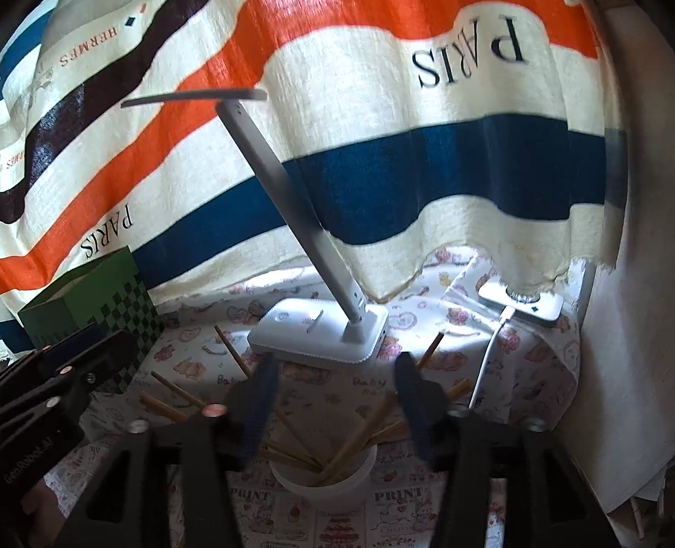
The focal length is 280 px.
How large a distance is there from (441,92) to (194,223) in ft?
0.944

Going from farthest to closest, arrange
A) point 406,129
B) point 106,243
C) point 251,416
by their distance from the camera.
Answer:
1. point 106,243
2. point 406,129
3. point 251,416

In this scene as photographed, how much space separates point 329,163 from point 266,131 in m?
0.085

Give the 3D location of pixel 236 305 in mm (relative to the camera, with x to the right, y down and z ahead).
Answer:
(-127, 39, 327)

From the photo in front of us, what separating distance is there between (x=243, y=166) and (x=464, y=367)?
0.296 meters

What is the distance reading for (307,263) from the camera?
1.037ft

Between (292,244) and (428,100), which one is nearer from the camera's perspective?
(428,100)

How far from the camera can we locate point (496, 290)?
0.877 ft

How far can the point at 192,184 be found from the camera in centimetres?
26.2

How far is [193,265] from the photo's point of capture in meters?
0.310

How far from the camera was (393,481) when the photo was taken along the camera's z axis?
23.7cm

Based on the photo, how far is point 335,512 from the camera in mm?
208

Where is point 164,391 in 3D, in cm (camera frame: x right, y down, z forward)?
(-19.3, 12.8, 24.0)

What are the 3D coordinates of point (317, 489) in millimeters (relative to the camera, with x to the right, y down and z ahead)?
(-15, 167, 164)

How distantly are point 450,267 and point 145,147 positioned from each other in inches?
16.54

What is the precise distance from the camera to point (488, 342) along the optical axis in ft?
0.741

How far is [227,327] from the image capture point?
0.317 meters

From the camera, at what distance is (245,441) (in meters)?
0.065

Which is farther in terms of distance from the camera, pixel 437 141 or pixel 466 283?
pixel 466 283

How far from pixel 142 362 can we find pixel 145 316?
0.206ft

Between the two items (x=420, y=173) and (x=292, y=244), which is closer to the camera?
(x=420, y=173)

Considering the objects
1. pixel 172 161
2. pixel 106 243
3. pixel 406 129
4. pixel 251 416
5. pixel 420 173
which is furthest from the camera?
pixel 106 243

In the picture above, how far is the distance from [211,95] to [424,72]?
0.570 ft
